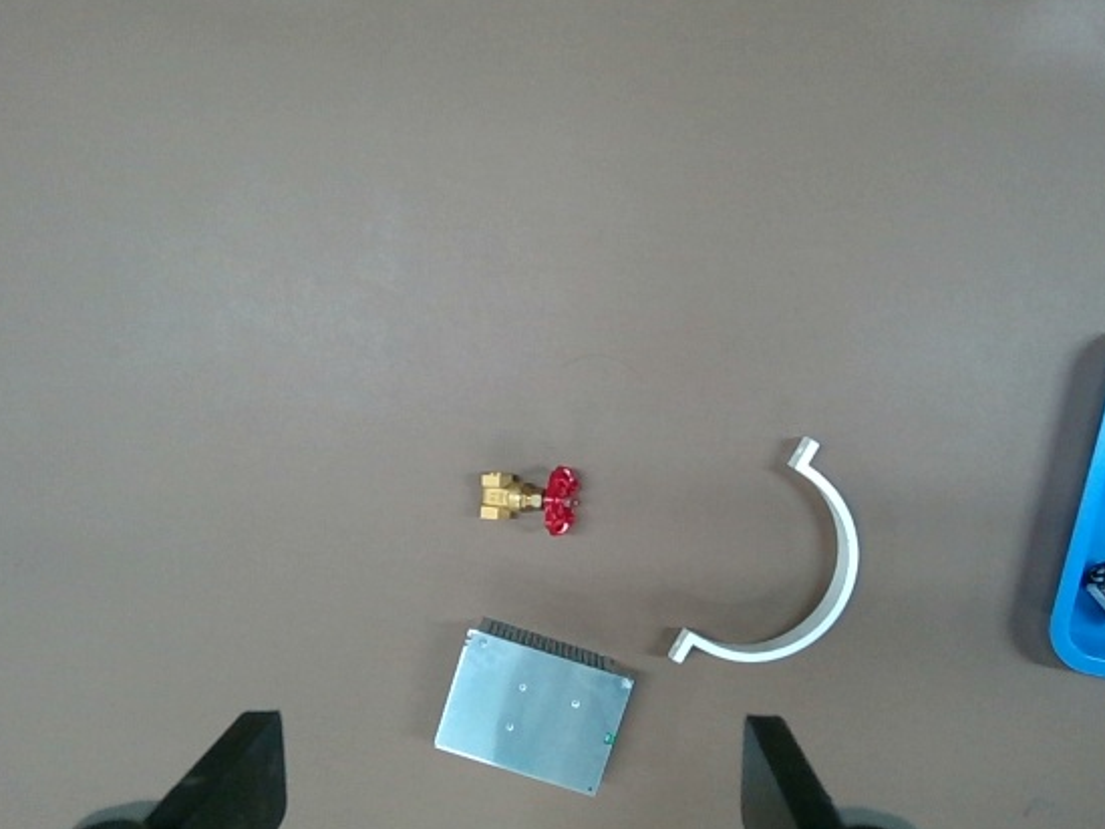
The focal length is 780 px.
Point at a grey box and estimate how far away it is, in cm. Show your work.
Position in the image: (536, 705)
Edges: (452, 680), (616, 731)
Apparent span = √((616 - 452)² + (731 - 680)²) = 172 px
Actual span ≈ 12.9 cm
Distance = focal length · actual span / apparent span = 780 · 12.9 / 172 = 58.5 cm
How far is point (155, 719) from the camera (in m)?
0.64
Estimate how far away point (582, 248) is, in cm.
59.7
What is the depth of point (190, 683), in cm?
63.5
